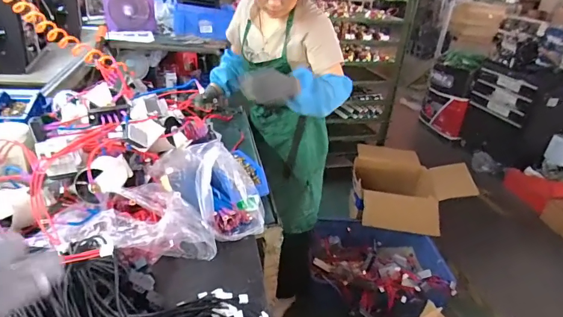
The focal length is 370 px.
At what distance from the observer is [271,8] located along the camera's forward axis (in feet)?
3.580

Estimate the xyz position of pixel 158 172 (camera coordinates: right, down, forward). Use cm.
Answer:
(-27.6, 3.0, 83.7)

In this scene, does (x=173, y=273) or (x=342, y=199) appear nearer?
(x=173, y=273)

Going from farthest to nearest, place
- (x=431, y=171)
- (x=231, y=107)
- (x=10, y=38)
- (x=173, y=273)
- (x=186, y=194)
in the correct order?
(x=431, y=171) → (x=10, y=38) → (x=231, y=107) → (x=186, y=194) → (x=173, y=273)

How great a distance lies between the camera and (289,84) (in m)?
1.035

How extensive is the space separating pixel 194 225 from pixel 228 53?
903 mm

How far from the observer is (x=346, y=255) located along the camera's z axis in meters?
1.954

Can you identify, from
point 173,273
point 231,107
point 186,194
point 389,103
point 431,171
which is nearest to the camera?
point 173,273

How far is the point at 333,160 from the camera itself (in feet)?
9.314

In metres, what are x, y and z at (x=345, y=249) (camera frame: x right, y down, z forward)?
(0.336, 0.478, 1.955)

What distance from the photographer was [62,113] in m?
0.944

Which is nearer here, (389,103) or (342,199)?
(342,199)

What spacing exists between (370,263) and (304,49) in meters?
0.961

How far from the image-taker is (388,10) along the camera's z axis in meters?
2.346

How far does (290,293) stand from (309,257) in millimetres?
174

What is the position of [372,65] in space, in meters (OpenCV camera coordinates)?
(0.589, -0.601, 2.412)

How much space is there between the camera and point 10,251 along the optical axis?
14.65 inches

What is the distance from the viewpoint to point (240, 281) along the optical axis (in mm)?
695

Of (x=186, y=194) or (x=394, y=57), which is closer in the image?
(x=186, y=194)

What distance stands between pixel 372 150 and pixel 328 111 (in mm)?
1276

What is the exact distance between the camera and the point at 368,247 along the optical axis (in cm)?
192.6

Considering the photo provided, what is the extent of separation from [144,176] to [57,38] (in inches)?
33.03

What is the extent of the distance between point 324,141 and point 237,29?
1.668 ft
